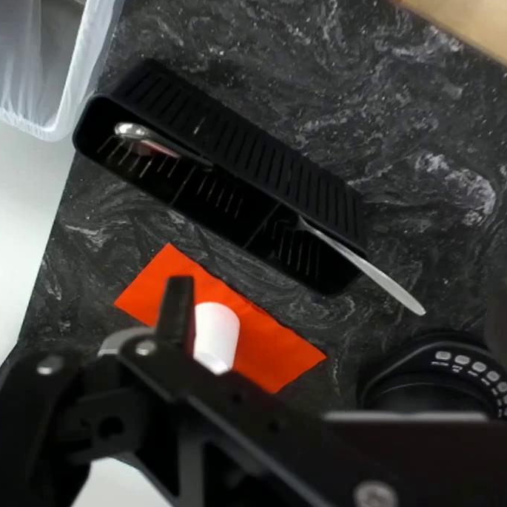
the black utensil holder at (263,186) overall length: 250 millimeters
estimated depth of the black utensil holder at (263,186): 437 millimeters
